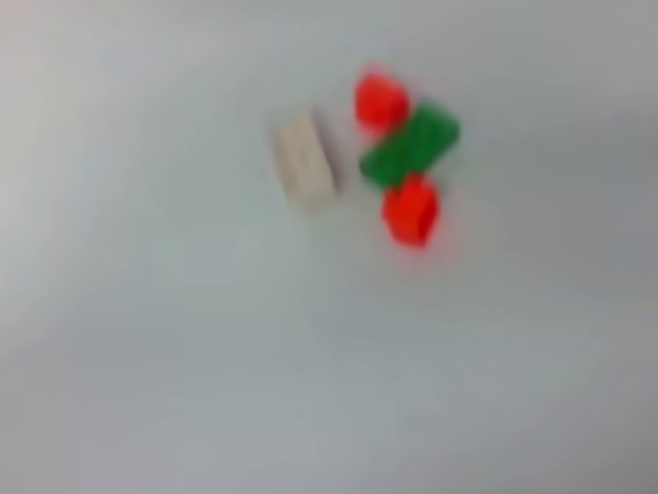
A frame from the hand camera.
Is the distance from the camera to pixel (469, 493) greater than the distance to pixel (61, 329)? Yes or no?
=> no
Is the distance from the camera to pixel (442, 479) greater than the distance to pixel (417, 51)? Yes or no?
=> no
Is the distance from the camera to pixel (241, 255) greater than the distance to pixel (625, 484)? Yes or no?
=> yes
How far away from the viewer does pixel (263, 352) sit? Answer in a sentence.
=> The depth of pixel (263, 352) is 30.9 cm.
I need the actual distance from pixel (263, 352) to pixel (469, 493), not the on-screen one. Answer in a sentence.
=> distance from pixel (263, 352) to pixel (469, 493) is roughly 7.5 cm
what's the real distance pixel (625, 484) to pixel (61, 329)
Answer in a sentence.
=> The direct distance between pixel (625, 484) and pixel (61, 329) works out to 17.8 cm.
